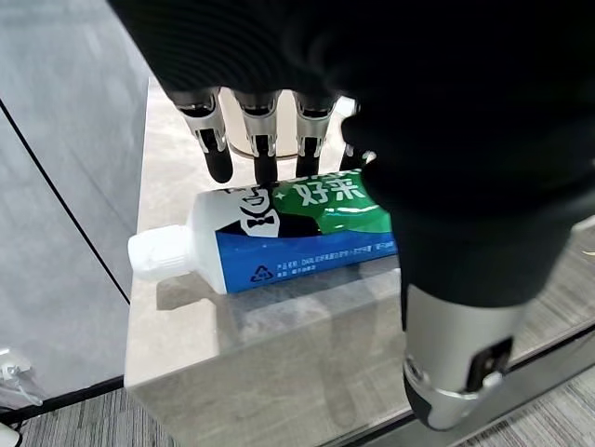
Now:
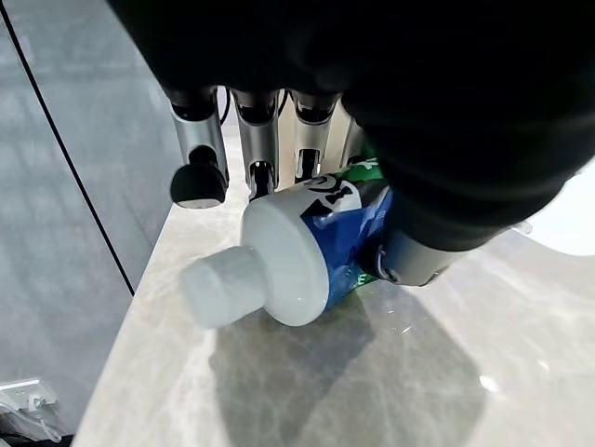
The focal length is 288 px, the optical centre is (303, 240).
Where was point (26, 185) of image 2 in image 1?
out of view
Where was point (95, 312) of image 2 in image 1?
[58, 275]
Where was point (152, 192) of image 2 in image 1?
[103, 146]
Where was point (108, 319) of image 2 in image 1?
[73, 281]
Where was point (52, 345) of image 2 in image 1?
[17, 313]
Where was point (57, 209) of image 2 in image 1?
[2, 171]
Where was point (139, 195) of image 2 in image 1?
[90, 150]
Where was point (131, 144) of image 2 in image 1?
[74, 96]
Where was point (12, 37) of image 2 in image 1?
out of view
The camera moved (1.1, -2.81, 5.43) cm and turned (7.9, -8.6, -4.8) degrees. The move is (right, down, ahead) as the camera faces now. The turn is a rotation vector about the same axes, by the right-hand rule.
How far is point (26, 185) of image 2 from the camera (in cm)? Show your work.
Match in image 1: out of view, so can't triangulate
Depth ≈ 45.3 cm
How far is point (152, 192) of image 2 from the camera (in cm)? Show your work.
Match in image 1: (103, 146)
Lens distortion: small
Without the rotation = (103, 146) rotated by (-7.9, 8.6, 4.8) degrees = (173, 181)
Shift in x = 173 - 152 = 21 px
Pixels from centre = 173 - 303 = -130 px
Depth = (focal length × move right - pixels from centre × move ahead) / shift = (288 × 1.1 - (-130) × 5.43) / 21 = (316.8 - (-705.9)) / 21 = 1022.7 / 21 = 48.7 cm
